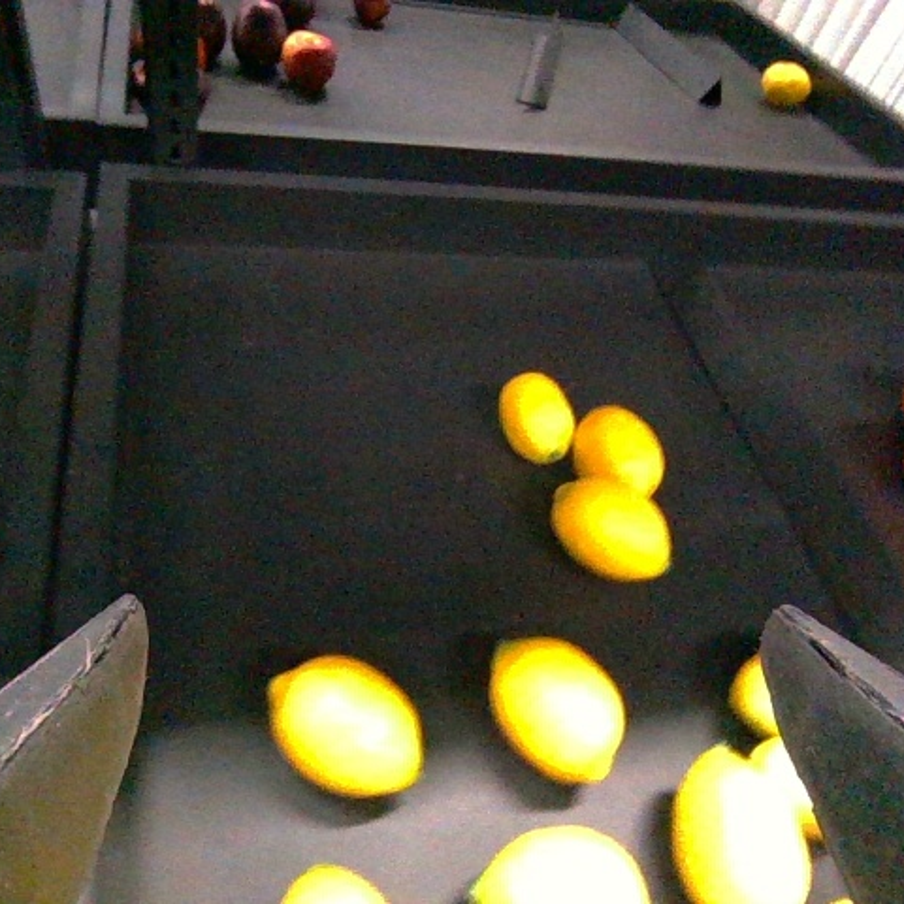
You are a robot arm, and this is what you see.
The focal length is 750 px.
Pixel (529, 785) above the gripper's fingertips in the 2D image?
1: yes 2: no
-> 2
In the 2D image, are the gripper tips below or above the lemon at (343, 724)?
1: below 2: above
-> 2
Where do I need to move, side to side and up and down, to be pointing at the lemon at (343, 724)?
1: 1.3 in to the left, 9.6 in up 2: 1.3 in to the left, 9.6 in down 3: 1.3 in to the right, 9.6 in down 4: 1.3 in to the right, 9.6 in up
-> 2
